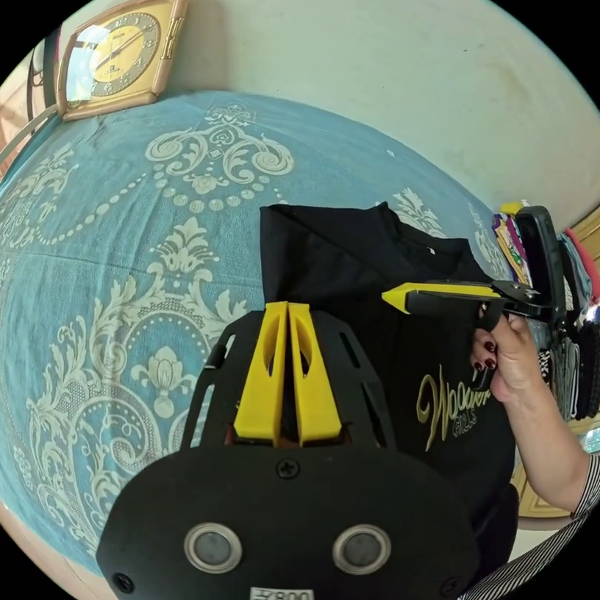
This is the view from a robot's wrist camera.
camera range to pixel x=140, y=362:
207 mm
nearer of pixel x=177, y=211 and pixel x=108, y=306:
pixel x=108, y=306
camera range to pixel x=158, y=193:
295 mm
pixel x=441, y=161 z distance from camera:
752 mm
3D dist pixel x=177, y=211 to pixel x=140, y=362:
246 mm
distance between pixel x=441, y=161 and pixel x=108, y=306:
1306 mm
